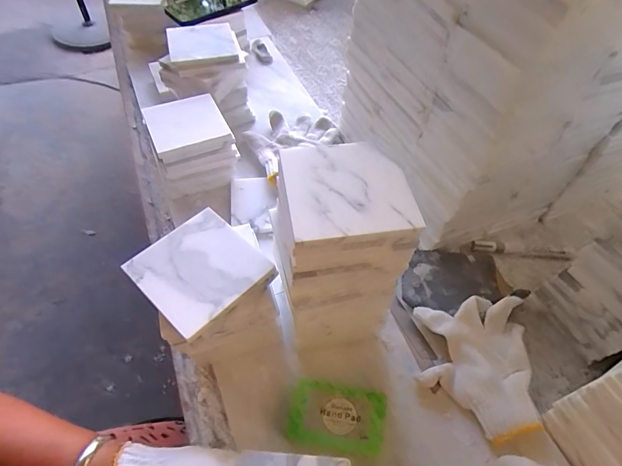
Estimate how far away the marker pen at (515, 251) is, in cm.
57.3
